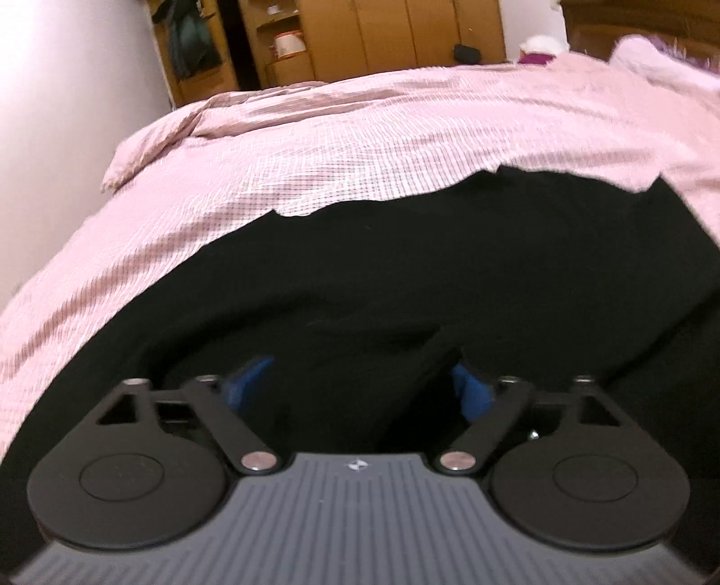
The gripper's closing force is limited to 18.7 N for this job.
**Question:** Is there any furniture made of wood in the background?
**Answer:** Yes, there is wooden furniture in the background.

**Question:** depth from camera for pixel (518,200)
**Answer:** 29 centimetres

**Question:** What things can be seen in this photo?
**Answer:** A black cloth item on a bed with a pink checked cover, wooden furniture behind it, a dark green cloth hanging on the left, and part of the gripper in front.

**Question:** From where this photo was taken, how far away is pixel (157,258)?
**Answer:** 33 centimetres

**Question:** How far away does pixel (239,129) sit from the point where this was shot?
**Answer:** 81 centimetres

**Question:** The spot seen at (405,279) or the pink checked bedspread seen at (360,149): which one is nearer the camera?
**Answer:** the spot seen at (405,279)

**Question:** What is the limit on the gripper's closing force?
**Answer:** 18.7 N

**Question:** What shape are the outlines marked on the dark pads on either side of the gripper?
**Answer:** Oval

